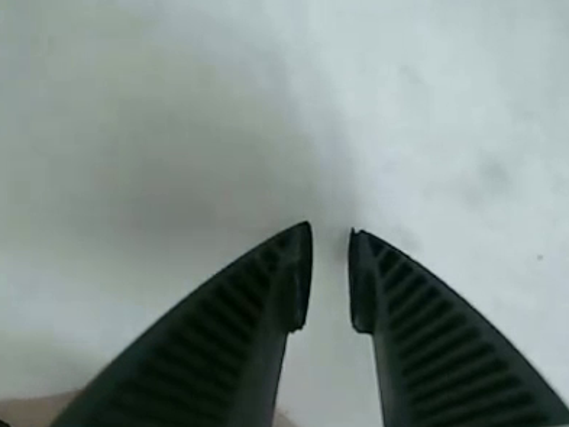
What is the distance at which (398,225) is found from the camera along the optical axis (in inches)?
6.03

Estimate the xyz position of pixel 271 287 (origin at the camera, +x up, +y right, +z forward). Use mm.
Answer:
(-13, -2, 117)

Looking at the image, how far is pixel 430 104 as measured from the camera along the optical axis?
0.14m

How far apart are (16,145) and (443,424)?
0.12m

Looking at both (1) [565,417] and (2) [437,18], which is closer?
(1) [565,417]

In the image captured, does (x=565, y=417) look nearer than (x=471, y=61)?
Yes

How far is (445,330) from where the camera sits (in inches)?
4.07

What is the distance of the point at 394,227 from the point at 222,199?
41 mm

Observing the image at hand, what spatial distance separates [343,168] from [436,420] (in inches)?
2.82

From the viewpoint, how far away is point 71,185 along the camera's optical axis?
161 millimetres

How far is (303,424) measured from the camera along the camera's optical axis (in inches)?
7.14

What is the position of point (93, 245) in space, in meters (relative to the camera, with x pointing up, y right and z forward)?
(-0.008, -0.046, 0.167)

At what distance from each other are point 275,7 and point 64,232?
0.248 feet

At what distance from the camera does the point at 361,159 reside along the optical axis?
0.484ft

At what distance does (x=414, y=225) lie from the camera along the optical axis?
0.15m

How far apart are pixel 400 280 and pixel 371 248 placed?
0.050ft

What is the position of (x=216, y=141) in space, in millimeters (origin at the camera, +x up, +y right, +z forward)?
(16, -15, 150)

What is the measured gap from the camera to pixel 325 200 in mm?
153

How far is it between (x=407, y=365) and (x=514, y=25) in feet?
0.25

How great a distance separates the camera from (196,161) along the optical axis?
0.15m
